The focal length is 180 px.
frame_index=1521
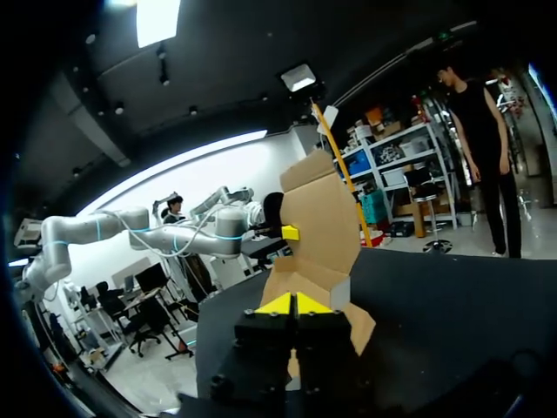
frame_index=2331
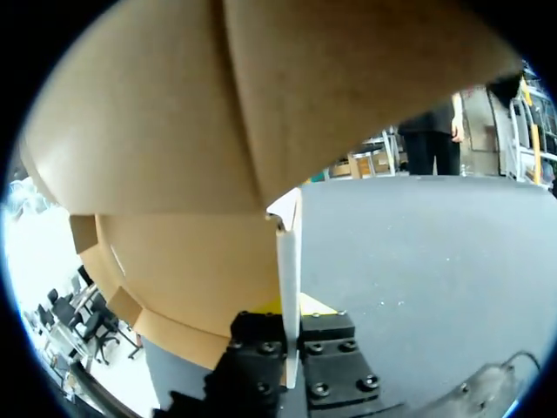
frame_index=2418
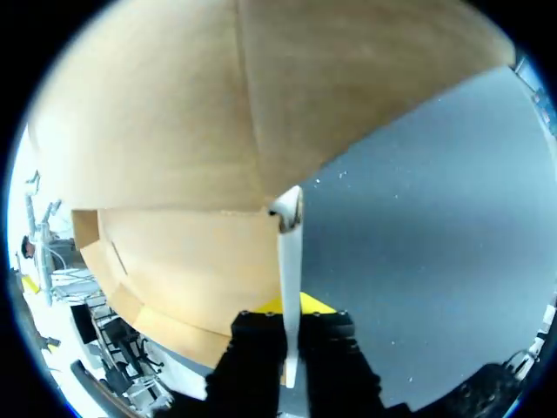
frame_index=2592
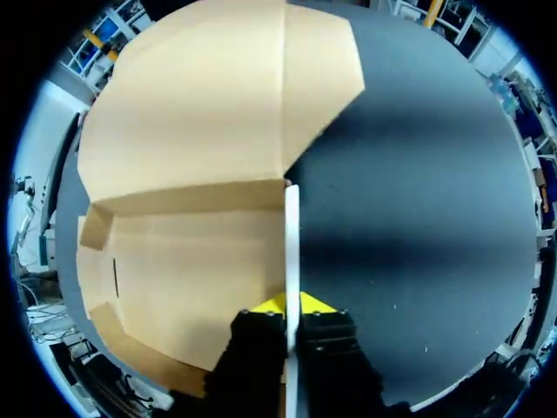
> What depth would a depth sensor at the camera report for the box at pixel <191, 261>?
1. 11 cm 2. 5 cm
1
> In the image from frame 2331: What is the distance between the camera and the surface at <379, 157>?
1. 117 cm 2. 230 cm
2
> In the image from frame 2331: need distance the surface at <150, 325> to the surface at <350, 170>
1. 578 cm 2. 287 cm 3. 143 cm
2
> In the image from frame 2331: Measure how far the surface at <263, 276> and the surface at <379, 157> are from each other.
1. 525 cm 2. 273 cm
2
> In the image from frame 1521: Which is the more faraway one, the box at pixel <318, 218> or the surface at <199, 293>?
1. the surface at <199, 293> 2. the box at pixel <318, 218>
1
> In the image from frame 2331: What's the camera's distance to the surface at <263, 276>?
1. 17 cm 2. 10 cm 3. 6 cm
2
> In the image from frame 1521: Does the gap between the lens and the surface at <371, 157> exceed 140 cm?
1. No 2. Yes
2
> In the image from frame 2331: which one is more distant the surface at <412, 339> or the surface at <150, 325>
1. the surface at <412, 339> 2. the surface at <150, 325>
2
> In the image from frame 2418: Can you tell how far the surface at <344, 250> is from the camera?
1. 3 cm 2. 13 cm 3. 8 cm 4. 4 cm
2
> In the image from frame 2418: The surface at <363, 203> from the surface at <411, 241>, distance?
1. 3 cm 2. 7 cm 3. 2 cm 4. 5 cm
4
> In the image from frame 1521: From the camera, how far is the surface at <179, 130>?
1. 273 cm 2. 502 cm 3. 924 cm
1
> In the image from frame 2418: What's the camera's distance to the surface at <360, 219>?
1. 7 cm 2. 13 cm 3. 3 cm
2
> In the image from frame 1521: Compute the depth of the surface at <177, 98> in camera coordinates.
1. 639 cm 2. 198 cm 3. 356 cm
2
